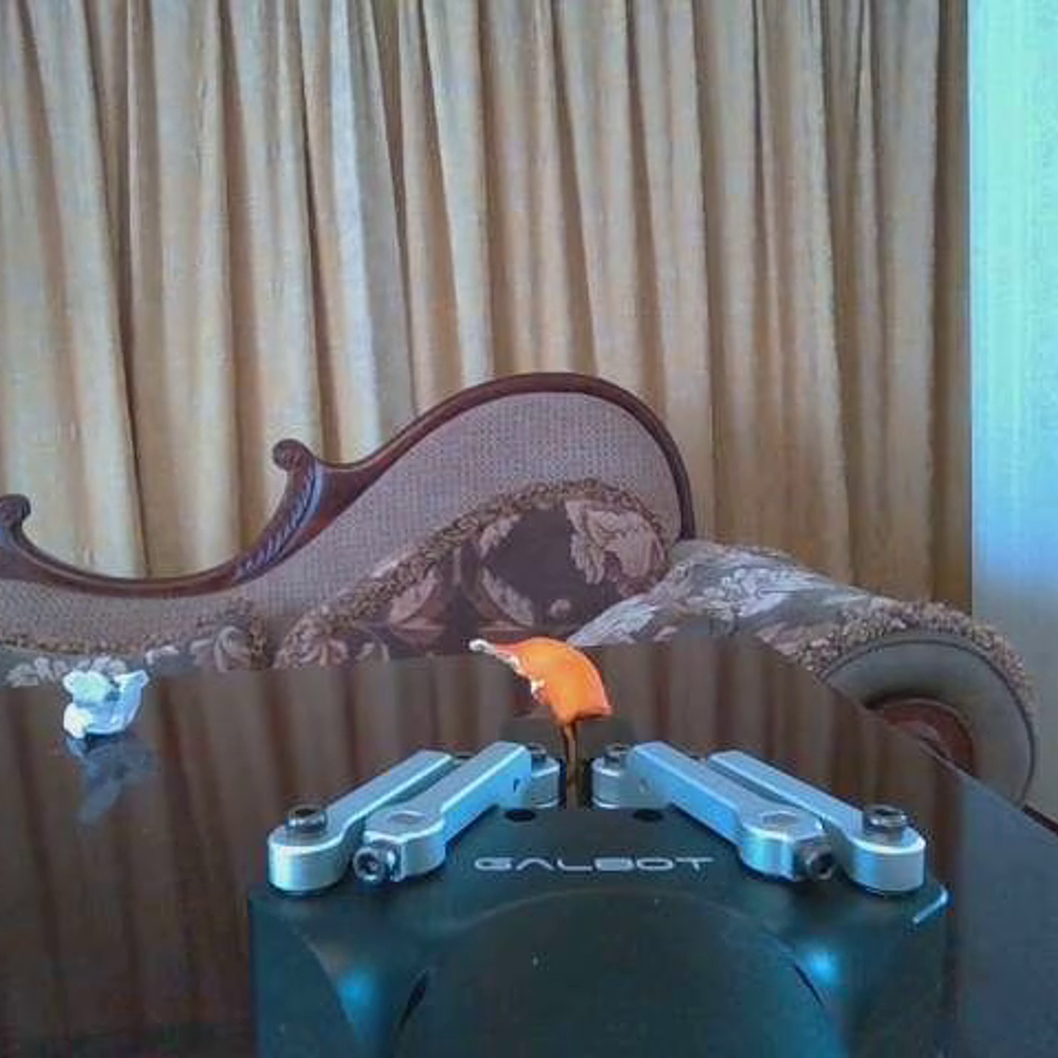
Operator: teleop here, will the small white scrap at 102,706 fit between the pads at 0.07 metres open? Answer yes or no.
Robot: yes
